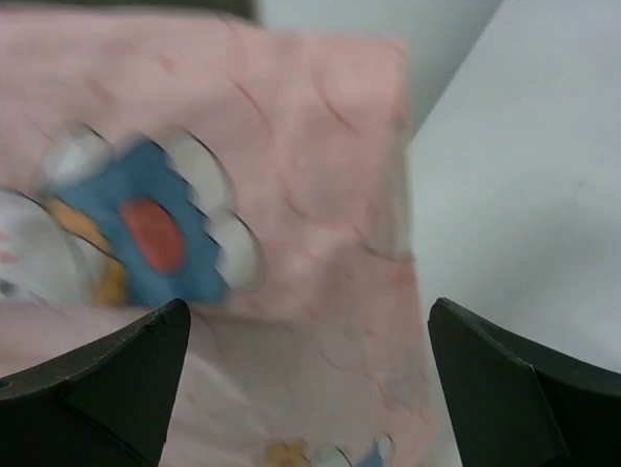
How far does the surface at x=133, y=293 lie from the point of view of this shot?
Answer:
around 15 centimetres
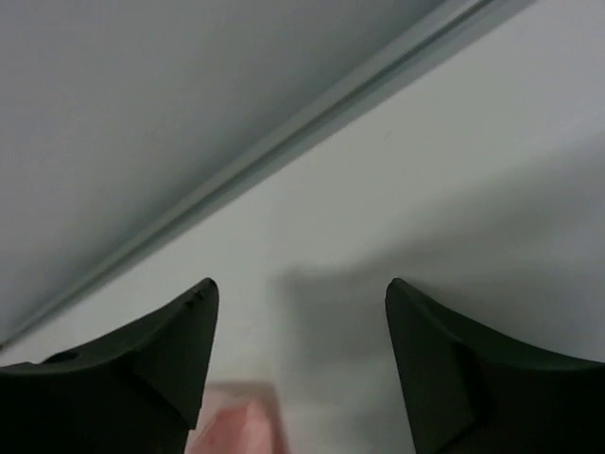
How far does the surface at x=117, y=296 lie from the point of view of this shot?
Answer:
around 33 centimetres
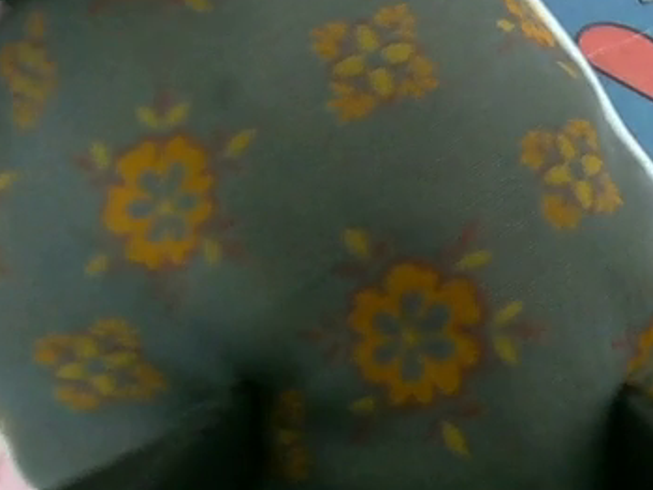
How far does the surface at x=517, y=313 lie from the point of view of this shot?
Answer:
around 12 centimetres
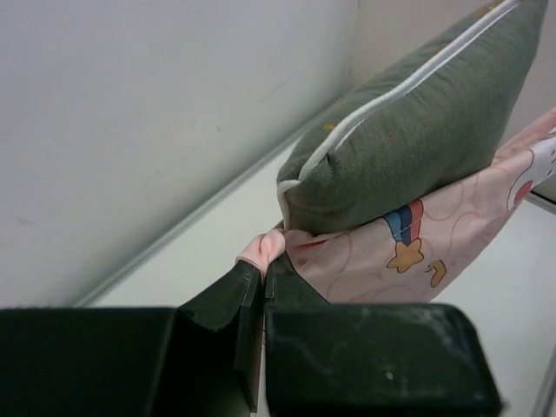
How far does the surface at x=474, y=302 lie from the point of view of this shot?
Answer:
around 64 centimetres
